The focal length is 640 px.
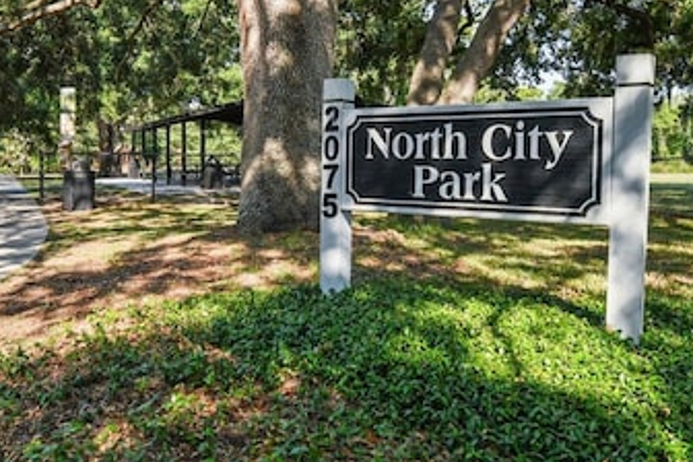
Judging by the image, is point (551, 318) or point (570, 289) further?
point (570, 289)

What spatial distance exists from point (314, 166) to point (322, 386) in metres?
4.67

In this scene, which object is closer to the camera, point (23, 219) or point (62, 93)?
point (23, 219)

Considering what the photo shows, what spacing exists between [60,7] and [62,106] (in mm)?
3526

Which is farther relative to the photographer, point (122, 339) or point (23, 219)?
point (23, 219)

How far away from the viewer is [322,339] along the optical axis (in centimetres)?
375

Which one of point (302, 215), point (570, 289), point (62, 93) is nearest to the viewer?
point (570, 289)

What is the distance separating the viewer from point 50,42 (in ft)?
47.2

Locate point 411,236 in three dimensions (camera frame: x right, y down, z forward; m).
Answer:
(0.82, 0.04, 8.61)

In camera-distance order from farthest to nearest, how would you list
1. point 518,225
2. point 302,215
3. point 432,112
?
point 518,225, point 302,215, point 432,112

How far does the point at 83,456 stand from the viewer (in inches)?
98.9

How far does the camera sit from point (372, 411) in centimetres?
295

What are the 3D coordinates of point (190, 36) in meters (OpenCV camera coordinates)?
(-4.33, -5.41, 16.94)

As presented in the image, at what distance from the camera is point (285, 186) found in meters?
7.43

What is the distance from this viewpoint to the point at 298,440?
2605 mm

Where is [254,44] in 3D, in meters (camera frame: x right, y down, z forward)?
(-1.09, -2.21, 7.30)

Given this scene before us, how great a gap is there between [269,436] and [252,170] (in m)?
5.02

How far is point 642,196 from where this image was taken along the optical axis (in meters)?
3.76

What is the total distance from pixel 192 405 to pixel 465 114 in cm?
249

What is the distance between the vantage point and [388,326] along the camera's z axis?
12.9 feet

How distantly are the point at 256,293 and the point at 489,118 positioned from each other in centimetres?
215

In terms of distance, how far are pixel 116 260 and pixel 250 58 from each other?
280 centimetres

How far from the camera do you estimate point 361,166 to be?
473cm
